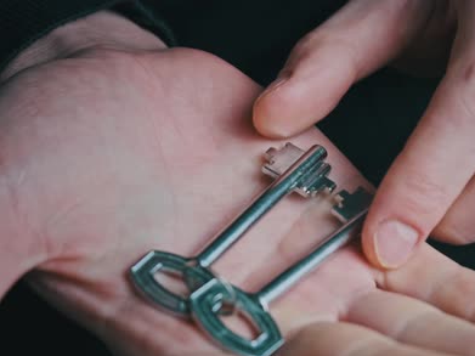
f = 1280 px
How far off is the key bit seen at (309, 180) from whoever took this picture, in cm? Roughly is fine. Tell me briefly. Around 38 centimeters.
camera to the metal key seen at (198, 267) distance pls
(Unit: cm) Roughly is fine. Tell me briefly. 35 centimeters, roughly.
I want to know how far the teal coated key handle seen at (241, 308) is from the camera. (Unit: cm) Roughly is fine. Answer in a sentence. The camera is 34 centimeters from the teal coated key handle seen at (241, 308).
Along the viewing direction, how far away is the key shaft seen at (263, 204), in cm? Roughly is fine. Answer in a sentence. Its depth is about 37 centimeters.
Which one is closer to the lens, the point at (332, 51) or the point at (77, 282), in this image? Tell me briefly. the point at (77, 282)
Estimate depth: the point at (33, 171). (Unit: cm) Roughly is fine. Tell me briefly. Somewhere near 34 centimeters.
